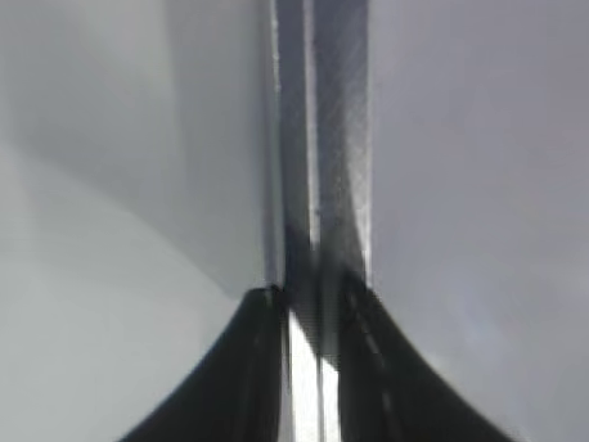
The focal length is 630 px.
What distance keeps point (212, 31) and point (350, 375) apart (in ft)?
0.27

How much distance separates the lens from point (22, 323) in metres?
0.17

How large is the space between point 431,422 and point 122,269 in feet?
0.34

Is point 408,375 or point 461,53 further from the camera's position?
point 461,53

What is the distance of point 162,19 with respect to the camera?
0.14 m

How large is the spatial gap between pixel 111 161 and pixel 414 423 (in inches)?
3.92

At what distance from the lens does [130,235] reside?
0.16 metres

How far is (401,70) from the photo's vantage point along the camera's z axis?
13.9 cm

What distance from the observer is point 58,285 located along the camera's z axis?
0.531ft

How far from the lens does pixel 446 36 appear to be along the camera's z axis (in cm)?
13.7

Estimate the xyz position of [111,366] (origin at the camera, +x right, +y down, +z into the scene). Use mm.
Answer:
(-49, 39, 175)

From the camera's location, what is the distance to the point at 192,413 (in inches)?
3.10

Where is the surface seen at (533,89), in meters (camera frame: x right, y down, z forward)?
(0.056, -0.031, 0.146)

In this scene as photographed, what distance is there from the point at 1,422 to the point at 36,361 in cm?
2.2

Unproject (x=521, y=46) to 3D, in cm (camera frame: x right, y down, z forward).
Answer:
(5.2, -4.0, 14.1)

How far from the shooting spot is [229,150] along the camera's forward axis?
0.15 meters

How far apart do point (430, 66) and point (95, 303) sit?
10.2 centimetres

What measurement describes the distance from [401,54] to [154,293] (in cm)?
8.7

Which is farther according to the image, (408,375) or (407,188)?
(407,188)

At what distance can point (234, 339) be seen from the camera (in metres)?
0.10

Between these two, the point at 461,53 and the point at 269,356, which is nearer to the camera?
the point at 269,356
